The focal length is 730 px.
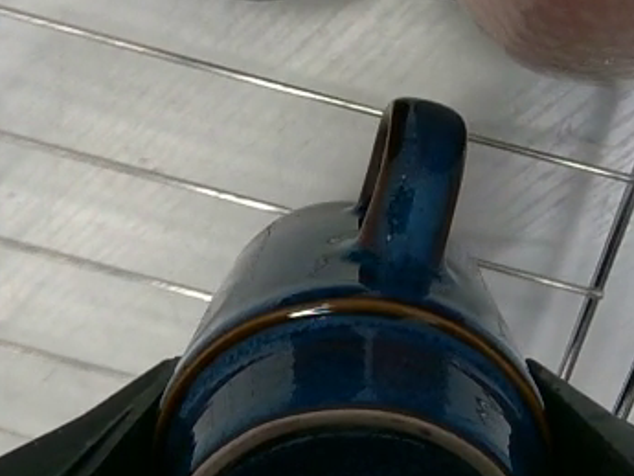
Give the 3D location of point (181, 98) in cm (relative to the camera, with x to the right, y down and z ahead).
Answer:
(-3.8, -3.9, 21.0)

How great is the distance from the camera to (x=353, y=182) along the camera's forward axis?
0.683 feet

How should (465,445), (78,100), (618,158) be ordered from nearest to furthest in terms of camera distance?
(465,445), (618,158), (78,100)

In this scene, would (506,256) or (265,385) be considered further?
(506,256)

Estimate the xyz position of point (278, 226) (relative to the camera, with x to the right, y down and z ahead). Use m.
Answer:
(-0.008, -0.002, 0.154)

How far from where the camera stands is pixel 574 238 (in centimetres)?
20.2

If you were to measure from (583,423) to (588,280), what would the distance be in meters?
0.11

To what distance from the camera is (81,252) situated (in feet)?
0.75

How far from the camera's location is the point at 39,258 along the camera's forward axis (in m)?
0.23

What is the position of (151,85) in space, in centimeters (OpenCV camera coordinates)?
(-4.7, -4.3, 21.0)

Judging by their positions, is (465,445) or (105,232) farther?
(105,232)

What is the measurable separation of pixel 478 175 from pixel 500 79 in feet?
0.09

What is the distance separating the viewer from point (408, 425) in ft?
0.29

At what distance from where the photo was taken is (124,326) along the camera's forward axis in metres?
0.23

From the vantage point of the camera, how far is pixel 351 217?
0.457 ft

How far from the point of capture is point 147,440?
0.358 ft

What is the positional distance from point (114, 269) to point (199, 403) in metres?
0.13

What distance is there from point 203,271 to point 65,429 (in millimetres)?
120

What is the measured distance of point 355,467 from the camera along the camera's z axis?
9.1 cm

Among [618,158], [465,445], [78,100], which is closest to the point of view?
[465,445]

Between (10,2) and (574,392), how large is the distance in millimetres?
185

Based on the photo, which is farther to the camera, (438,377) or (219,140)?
(219,140)
